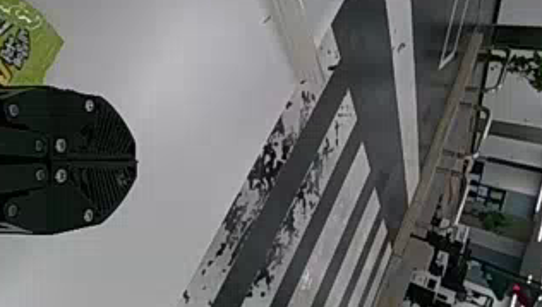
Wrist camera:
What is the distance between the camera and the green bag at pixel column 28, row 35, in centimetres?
23.9 centimetres
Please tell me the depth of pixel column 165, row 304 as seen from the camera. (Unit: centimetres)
47.0 centimetres
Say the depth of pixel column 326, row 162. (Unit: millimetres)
2817 millimetres
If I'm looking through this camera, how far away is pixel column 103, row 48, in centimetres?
31.9 centimetres
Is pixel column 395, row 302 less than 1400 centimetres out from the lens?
yes
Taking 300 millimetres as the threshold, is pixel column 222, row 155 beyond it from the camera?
yes
